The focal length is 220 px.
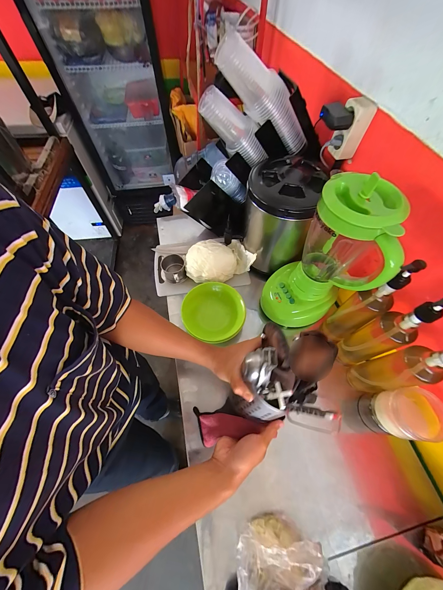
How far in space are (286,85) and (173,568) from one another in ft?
5.621

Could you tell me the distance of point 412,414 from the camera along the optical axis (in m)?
0.413

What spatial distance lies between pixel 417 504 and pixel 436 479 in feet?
0.228

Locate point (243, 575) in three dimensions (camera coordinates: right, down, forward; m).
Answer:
(0.035, 0.457, 0.351)

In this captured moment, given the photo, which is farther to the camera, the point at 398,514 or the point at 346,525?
the point at 398,514

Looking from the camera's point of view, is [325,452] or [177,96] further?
[177,96]

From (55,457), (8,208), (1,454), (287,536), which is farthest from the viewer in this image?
(287,536)

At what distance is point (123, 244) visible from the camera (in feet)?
6.067

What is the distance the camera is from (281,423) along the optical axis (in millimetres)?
411

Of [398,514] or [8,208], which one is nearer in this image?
[8,208]

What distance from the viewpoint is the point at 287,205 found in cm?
49.2

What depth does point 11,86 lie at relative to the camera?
93.7cm

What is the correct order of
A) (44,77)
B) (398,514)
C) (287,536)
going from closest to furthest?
(287,536), (398,514), (44,77)

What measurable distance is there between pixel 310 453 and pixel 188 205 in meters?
0.717

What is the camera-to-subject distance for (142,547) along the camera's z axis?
27.4 cm

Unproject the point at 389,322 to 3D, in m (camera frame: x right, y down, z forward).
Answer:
(0.327, 0.054, 0.418)

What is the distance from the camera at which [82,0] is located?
0.850 meters

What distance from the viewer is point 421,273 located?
42.0cm

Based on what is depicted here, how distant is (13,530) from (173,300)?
53.4 cm

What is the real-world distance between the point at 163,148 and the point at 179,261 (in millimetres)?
1126

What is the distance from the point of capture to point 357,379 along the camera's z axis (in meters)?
0.537

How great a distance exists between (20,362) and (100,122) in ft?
5.258

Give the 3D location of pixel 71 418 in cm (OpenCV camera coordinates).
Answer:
(-18.4, 15.1, 26.4)
